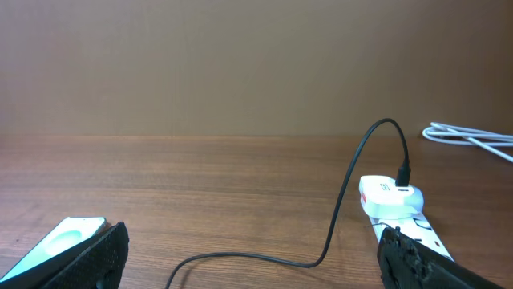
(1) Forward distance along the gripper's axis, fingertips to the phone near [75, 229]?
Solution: 20.4 centimetres
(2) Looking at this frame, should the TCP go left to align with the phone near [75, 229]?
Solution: yep
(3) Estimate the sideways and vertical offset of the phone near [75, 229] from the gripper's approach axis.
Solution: left by 25.0 centimetres; down by 18.6 centimetres
